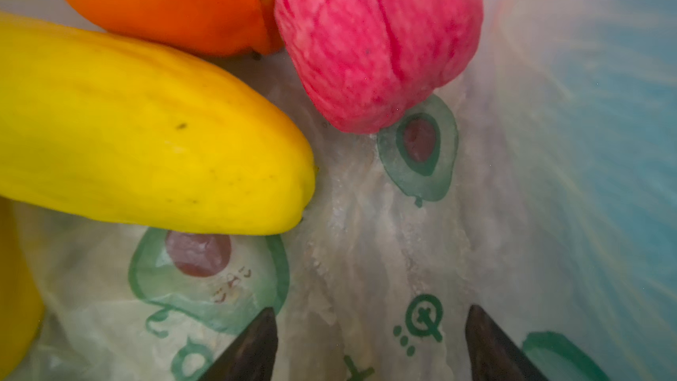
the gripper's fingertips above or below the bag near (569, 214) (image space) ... Below.
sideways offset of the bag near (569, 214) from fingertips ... Right: 10.1 centimeters.
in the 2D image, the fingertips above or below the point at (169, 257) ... Below.
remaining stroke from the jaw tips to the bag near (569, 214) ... 4.6 centimeters.
